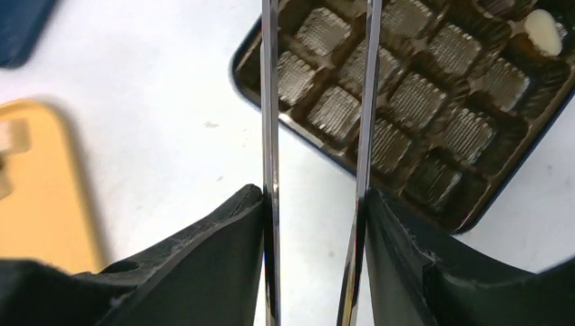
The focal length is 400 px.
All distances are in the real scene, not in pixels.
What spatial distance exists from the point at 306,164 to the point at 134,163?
0.139m

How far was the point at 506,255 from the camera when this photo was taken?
0.280 m

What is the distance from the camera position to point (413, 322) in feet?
0.239

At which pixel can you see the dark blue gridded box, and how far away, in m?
(413, 94), 0.281 m

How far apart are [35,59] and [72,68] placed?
3.3cm

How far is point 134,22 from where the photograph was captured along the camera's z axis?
0.318m

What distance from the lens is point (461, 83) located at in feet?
0.800

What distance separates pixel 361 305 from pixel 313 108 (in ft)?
0.506

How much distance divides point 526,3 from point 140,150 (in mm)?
298

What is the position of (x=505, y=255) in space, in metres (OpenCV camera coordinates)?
(0.161, 0.069, 0.280)

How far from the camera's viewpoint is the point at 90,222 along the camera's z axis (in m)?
0.332

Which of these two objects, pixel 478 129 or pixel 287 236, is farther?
pixel 287 236

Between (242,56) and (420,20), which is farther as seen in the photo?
(420,20)

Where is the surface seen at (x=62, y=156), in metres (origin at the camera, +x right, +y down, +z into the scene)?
(-0.182, -0.006, 0.334)

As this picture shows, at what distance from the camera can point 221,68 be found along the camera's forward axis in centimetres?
30.9

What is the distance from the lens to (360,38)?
27.6 centimetres

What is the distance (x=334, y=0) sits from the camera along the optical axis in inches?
10.33
